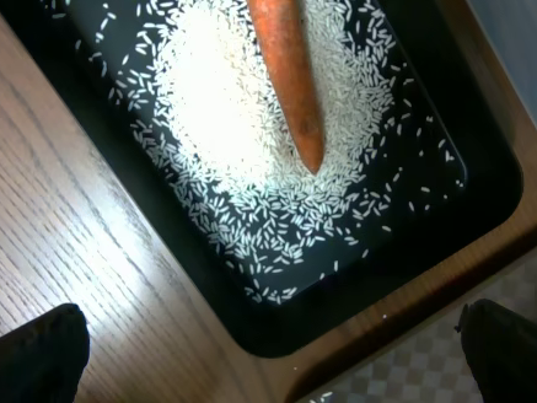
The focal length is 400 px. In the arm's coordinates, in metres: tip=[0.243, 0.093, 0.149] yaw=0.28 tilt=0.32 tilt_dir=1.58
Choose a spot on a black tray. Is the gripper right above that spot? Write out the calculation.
Black tray: pixel (270, 329)
Spot straight below the gripper: (247, 200)
Gap right in the picture ≈ 0.014 m
Gap up in the picture ≈ -0.080 m
Picture right, in the arm's axes = (cos(yaw), sin(yaw)) = (cos(0.28), sin(0.28)) = (0.961, 0.276)
Picture up, in the arm's axes = (-sin(yaw), cos(yaw)) = (-0.276, 0.961)
Move = gap right · picture right + gap up · picture up = 0.014 · (0.961, 0.276) + (-0.080) · (-0.276, 0.961) = (0.036, -0.073) m
Target = tip + move = (0.243, 0.093) + (0.036, -0.073) = (0.279, 0.020) m
Distance to move = √(0.036² + (-0.073)²) = 0.081 m
Lined up (within 0.02 m)? 0.081 ≥ 0.02, so no
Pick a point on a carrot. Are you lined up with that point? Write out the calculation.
Carrot: pixel (282, 17)
Spot straight below the gripper: (247, 200)
Gap right in the picture ≈ 0.016 m
Gap up in the picture ≈ 0.104 m
Picture right, in the arm's axes = (cos(yaw), sin(yaw)) = (cos(0.28), sin(0.28)) = (0.961, 0.276)
Picture up, in the arm's axes = (-sin(yaw), cos(yaw)) = (-0.276, 0.961)
Move = gap right · picture right + gap up · picture up = 0.016 · (0.961, 0.276) + 0.104 · (-0.276, 0.961) = (-0.013, 0.104) m
Target = tip + move = (0.243, 0.093) + (-0.013, 0.104) = (0.230, 0.197) m
Distance to move = √((-0.013)² + 0.104²) = 0.105 m
Lined up (within 0.02 m)? 0.105 ≥ 0.02, so no
